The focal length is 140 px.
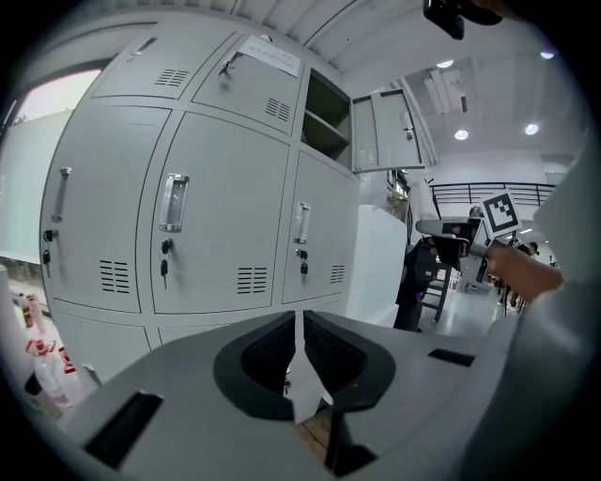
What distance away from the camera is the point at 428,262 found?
3.090 ft

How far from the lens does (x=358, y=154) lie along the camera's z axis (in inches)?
19.16

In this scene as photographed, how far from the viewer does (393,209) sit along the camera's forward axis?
1326 millimetres

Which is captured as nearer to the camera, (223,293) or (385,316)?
(223,293)

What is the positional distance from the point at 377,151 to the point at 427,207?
0.847m

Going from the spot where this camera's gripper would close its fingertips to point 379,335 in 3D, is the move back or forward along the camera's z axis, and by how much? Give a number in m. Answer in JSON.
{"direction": "back", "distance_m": 0.044}

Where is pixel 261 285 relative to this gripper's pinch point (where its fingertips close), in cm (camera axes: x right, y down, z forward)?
(-9.7, 4.9, 21.1)

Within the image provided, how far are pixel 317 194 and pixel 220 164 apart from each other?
0.264 m

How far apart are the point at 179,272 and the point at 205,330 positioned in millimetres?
139

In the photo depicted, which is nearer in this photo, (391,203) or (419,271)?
(419,271)

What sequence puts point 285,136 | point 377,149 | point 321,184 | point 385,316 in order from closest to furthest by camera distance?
point 285,136 < point 321,184 < point 377,149 < point 385,316

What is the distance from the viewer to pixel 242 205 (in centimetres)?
28.4

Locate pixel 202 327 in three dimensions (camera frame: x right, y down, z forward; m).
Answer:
(-0.210, 0.186, 0.245)

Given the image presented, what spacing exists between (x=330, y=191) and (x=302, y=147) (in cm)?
15.5

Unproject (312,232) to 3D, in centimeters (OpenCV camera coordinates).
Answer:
(3.6, -2.7, 39.6)

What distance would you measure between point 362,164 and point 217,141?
48.3cm

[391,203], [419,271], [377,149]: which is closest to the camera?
[377,149]

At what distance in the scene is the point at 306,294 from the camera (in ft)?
1.317

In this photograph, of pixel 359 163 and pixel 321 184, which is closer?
pixel 321 184

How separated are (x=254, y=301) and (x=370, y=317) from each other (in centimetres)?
54.3

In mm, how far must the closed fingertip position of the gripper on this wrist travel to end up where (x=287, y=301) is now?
281

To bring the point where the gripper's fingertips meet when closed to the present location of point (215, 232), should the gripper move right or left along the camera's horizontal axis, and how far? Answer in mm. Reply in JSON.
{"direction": "left", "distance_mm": 174}

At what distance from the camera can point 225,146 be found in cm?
24.9

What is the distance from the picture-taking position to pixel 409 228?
3.199 ft

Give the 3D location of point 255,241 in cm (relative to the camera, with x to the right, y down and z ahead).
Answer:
(-9.7, 0.0, 30.8)

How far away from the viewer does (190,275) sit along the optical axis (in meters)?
0.233

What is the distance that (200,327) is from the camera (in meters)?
0.243
